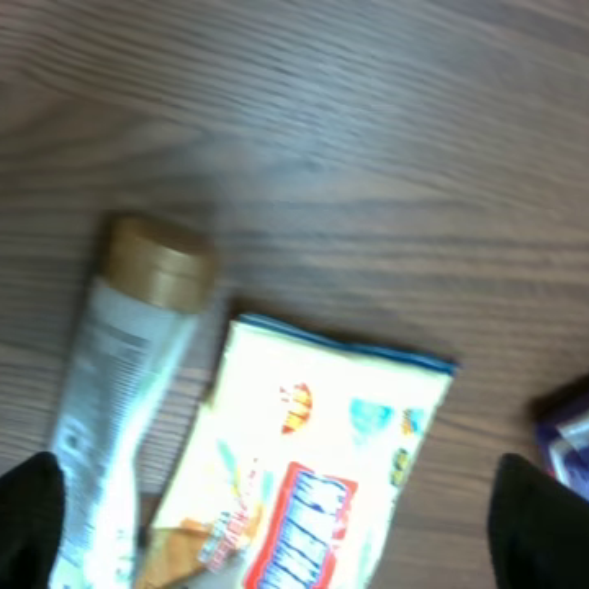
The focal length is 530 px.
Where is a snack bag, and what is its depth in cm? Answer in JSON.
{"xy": [316, 414], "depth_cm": 26.8}
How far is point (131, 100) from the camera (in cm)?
24.0
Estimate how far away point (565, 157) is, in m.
0.28
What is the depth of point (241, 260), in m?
0.27
